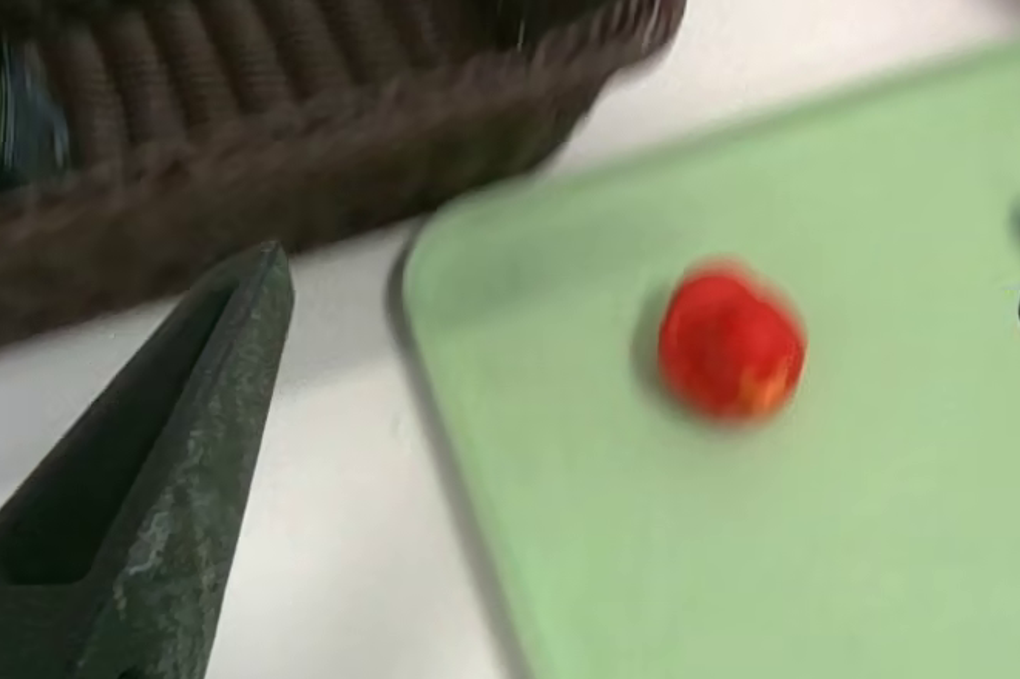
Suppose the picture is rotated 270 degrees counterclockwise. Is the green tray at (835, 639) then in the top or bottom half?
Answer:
bottom
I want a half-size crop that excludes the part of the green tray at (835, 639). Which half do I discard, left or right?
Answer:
right
